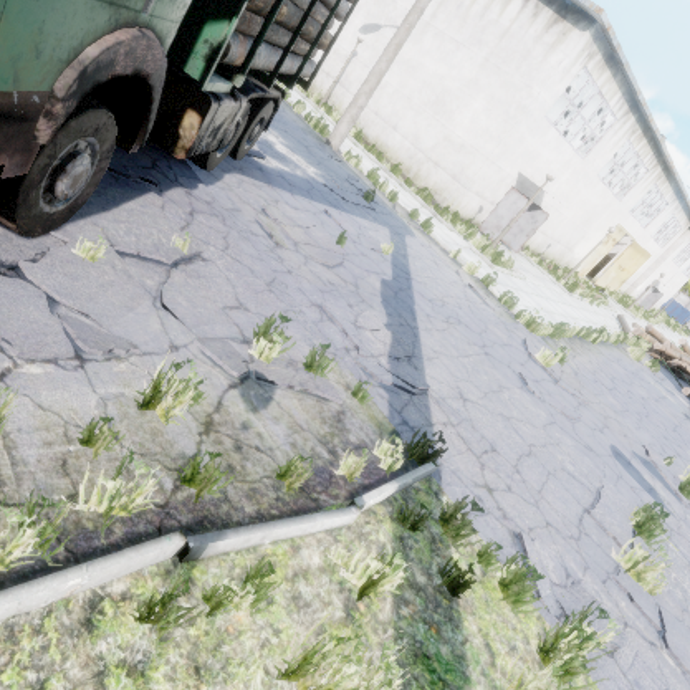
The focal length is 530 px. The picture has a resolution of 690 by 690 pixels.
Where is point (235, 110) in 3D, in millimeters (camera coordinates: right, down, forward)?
(-1414, -3053, 6772)

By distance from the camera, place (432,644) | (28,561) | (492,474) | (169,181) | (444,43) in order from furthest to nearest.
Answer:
(444,43)
(169,181)
(492,474)
(432,644)
(28,561)

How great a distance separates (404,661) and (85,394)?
274 cm

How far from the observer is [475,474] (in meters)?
6.01

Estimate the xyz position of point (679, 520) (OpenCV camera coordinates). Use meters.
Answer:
(5.59, 2.92, 9.02)

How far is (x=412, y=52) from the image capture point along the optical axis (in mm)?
21869

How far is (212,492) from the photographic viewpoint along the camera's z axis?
3.54 meters

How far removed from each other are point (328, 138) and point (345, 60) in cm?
944

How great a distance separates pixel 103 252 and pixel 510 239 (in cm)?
2266

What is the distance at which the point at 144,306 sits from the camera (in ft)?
15.4

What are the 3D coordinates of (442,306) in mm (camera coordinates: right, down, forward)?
(1933, -763, 10495)

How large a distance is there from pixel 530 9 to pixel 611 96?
5.44 metres

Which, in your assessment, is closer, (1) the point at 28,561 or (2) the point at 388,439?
(1) the point at 28,561

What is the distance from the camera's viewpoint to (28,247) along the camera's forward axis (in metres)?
4.33

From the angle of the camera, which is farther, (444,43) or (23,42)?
(444,43)

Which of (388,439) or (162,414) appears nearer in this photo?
(162,414)

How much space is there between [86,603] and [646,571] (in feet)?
19.9

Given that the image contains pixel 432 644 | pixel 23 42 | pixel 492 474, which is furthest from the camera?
pixel 492 474

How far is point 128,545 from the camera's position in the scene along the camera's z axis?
295 cm

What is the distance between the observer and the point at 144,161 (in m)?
7.22

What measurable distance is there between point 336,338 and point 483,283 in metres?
8.99

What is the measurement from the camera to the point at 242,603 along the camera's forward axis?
301cm

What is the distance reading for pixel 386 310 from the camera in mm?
8400
